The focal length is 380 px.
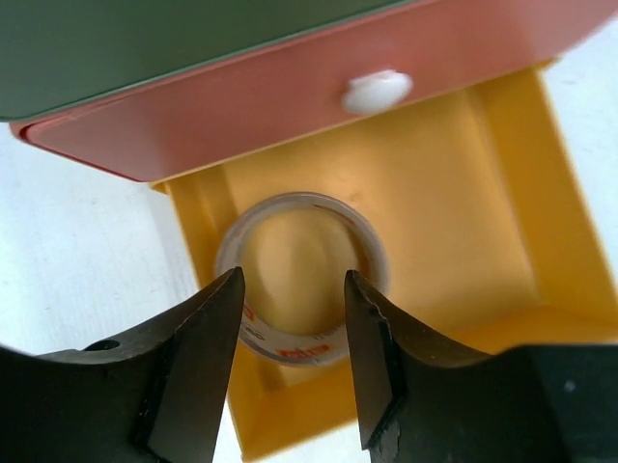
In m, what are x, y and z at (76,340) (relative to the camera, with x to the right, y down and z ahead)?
(-0.142, 0.063, 0.228)

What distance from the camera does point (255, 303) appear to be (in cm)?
22.7

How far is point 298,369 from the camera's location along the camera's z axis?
0.741ft

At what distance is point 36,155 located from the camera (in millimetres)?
233

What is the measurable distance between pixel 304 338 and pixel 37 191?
188 millimetres

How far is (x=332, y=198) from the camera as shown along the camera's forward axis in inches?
8.40

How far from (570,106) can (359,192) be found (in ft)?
0.468

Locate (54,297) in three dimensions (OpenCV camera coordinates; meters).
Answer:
(-0.156, 0.037, 0.229)

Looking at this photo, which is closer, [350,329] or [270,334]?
[350,329]

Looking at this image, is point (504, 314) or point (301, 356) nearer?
point (301, 356)

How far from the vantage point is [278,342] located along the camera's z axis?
0.214m

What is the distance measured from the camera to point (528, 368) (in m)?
0.033

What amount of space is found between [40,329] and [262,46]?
0.766 ft

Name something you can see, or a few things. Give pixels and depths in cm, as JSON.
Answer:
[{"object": "grey tape roll", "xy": [294, 345], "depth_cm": 21.4}, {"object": "pulled-out yellow plastic drawer", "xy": [454, 183], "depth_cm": 23.1}]

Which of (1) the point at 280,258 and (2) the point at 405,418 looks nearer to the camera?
(2) the point at 405,418

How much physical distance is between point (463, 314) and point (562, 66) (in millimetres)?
168

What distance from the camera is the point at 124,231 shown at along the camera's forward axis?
23.1 cm

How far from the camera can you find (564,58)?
9.23 inches
